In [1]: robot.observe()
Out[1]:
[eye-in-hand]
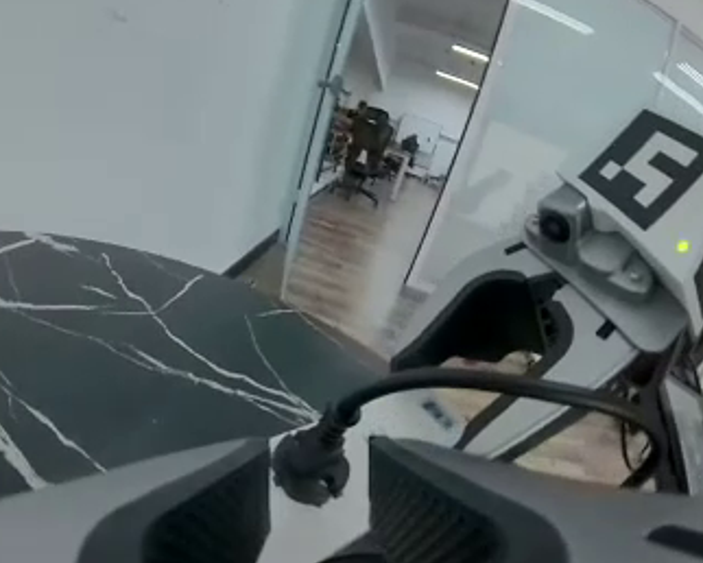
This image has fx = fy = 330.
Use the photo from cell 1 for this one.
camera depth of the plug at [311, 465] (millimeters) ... 121
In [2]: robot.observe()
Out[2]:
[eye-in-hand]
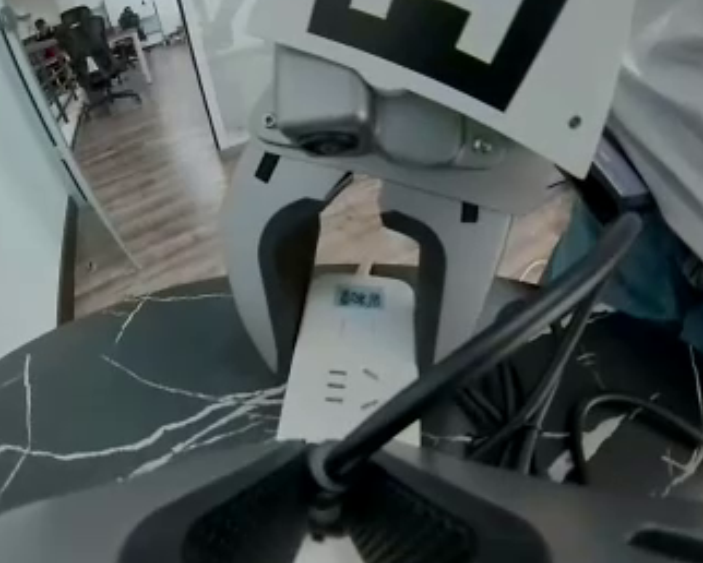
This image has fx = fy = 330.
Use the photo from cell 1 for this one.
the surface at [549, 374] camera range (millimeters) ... 130
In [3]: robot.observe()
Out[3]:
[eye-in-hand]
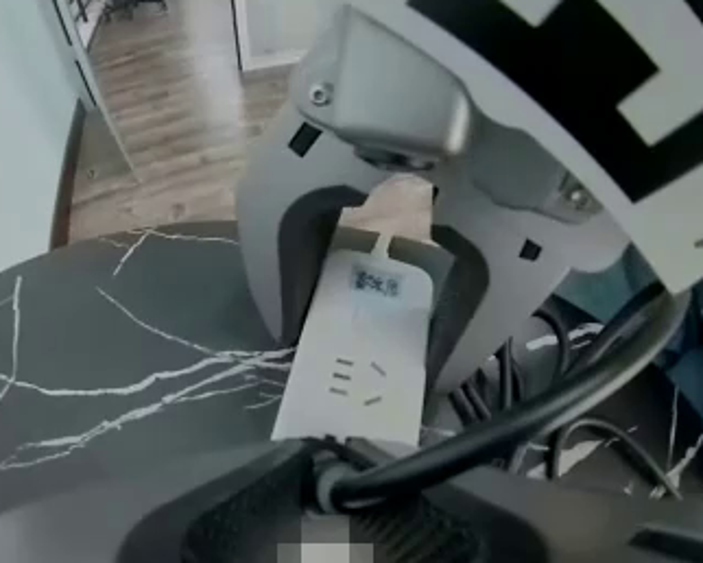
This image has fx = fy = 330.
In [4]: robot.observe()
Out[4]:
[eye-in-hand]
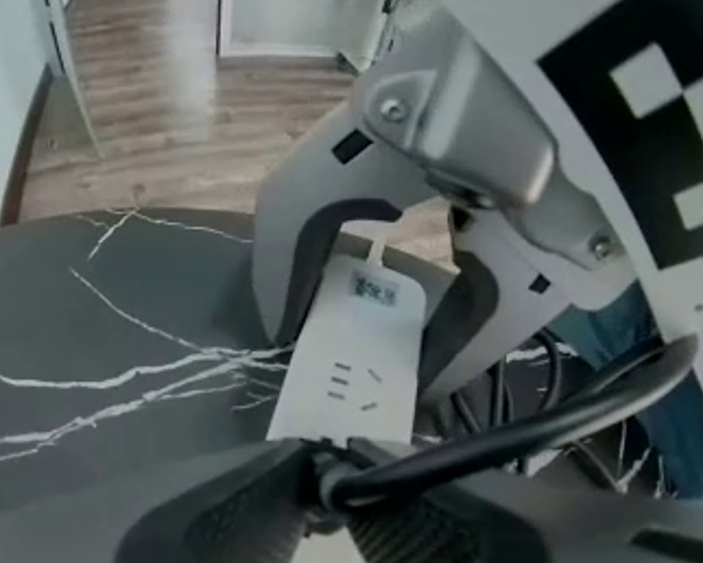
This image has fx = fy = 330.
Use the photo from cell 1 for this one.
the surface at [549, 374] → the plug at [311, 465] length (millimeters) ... 107
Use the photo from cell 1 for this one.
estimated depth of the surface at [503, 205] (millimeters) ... 1999
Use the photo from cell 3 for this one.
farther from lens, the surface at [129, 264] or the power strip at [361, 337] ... surface at [129, 264]
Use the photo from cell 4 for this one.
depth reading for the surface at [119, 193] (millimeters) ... 961
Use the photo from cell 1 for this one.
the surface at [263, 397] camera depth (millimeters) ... 191
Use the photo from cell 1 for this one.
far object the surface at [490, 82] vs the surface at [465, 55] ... surface at [465, 55]
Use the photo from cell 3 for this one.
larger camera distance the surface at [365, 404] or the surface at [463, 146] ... surface at [365, 404]
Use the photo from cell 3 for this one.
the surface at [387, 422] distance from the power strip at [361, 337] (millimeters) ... 36
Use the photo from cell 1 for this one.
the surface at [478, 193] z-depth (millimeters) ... 1999
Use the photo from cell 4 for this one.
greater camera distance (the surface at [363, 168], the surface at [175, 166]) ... surface at [175, 166]
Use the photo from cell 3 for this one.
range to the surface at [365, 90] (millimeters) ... 64
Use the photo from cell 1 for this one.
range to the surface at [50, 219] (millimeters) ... 447
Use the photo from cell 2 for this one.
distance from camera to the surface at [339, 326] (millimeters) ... 153
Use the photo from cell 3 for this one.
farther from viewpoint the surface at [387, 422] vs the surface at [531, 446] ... surface at [531, 446]
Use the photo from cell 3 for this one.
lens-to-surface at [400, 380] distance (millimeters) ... 136
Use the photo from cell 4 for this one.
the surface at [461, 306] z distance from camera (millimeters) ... 141
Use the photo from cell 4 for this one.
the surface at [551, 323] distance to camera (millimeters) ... 218
